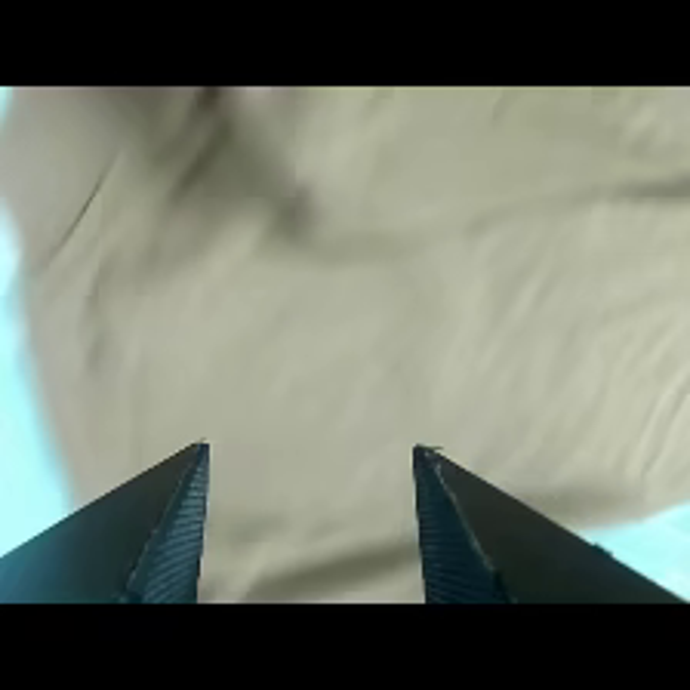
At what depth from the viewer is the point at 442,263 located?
0.872 feet

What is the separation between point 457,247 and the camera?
0.265 metres

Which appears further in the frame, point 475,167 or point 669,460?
point 669,460

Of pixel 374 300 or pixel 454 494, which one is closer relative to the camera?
pixel 454 494

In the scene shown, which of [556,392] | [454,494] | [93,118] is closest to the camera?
[454,494]

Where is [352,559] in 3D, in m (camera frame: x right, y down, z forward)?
(0.014, 0.090, 0.329)

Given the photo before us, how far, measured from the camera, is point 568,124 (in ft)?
0.856

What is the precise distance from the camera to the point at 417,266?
0.855 feet

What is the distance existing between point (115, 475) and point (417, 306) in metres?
0.121

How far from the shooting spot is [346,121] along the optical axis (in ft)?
0.719

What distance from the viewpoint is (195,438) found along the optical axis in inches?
9.96

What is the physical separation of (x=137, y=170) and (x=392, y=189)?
3.29 inches

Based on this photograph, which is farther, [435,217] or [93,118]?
[435,217]

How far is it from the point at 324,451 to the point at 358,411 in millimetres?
20

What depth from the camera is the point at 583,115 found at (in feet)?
0.860

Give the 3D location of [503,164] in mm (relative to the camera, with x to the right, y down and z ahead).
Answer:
(63, -67, 256)

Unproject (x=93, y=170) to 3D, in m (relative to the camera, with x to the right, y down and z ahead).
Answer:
(-0.059, -0.049, 0.193)

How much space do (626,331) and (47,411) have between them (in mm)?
254

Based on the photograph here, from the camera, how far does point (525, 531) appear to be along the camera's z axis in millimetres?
85

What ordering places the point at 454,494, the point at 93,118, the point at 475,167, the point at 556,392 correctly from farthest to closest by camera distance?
the point at 556,392 > the point at 475,167 > the point at 93,118 > the point at 454,494

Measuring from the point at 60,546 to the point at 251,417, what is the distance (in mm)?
183

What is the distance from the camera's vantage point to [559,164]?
0.881ft

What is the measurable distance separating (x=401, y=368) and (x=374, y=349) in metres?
0.018
